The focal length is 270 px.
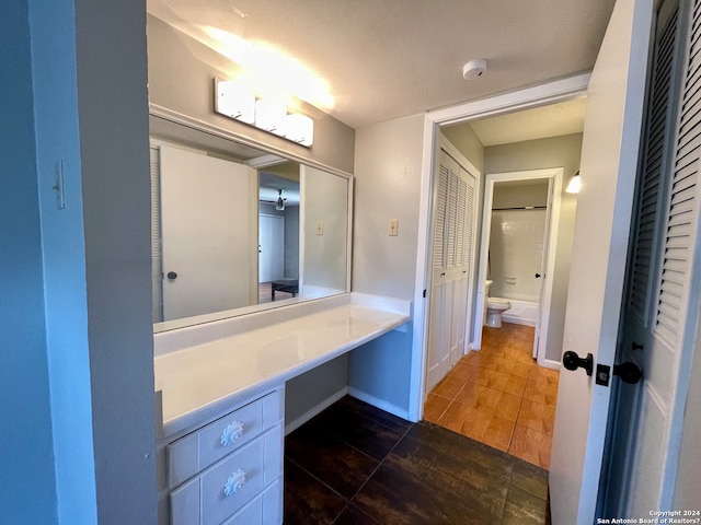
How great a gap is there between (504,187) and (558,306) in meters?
2.52

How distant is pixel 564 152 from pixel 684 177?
8.42 feet

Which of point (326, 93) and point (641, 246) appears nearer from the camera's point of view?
point (641, 246)

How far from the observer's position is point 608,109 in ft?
2.69

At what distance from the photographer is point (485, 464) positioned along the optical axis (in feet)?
5.01

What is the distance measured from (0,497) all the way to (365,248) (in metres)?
1.84

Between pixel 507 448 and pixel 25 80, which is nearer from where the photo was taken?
pixel 25 80

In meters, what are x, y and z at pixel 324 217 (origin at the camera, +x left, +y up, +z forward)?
(0.19, 0.34, 1.98)

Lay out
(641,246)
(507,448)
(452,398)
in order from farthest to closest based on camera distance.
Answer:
(452,398) → (507,448) → (641,246)

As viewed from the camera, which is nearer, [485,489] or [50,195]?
[50,195]

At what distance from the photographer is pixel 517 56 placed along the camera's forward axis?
1.19m

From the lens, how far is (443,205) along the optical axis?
2.15m

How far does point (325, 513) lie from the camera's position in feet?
4.06

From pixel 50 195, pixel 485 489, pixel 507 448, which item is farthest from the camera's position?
pixel 507 448

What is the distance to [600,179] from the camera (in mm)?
843

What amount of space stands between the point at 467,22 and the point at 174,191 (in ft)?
4.53

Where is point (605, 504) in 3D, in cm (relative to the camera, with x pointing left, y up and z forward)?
(-84, -80, 89)

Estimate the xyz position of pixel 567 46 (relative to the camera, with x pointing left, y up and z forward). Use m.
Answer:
(-0.91, 0.91, 1.12)

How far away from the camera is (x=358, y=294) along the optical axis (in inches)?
82.6

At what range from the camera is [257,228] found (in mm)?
1570

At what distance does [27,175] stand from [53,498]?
34.5 inches

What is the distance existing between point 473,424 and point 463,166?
210cm

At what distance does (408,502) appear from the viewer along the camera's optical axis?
50.9 inches
